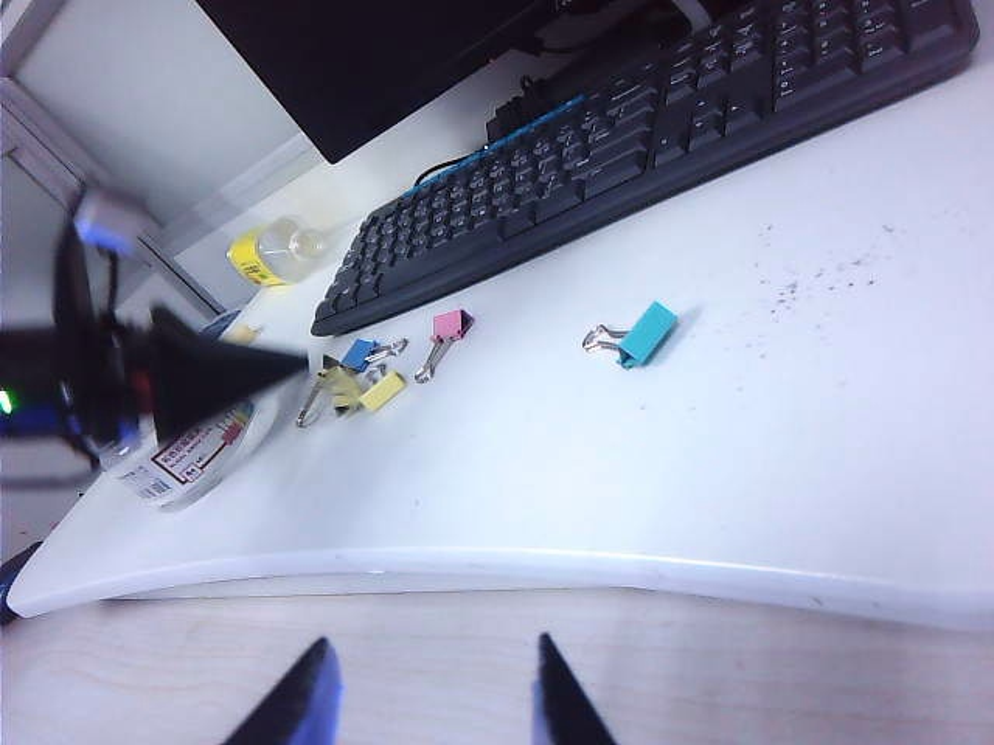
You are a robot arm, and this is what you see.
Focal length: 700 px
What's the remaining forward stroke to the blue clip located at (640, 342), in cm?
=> 18.3 cm along the approach axis.
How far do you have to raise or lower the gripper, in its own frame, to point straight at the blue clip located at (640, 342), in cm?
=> It's 5.5 cm down in the gripper's frame.
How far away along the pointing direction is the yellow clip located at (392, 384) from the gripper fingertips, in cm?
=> Something like 27.9 cm.
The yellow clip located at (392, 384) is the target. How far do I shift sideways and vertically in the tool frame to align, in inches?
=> It's 2.5 in left and 5.4 in down.
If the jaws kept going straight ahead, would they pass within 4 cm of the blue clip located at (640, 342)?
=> no
